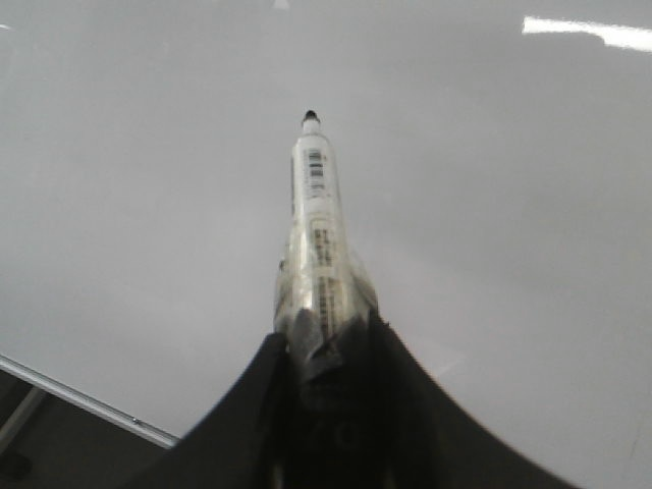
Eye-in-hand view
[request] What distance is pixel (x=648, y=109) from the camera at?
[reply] 23.2 centimetres
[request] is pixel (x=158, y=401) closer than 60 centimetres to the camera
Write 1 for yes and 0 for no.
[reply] 1
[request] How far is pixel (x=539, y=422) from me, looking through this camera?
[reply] 30.0 centimetres
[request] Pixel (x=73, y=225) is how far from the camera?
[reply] 41.0 centimetres
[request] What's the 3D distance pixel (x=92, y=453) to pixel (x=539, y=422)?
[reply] 115.0 centimetres
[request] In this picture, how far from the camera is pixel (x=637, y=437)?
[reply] 27.9 centimetres
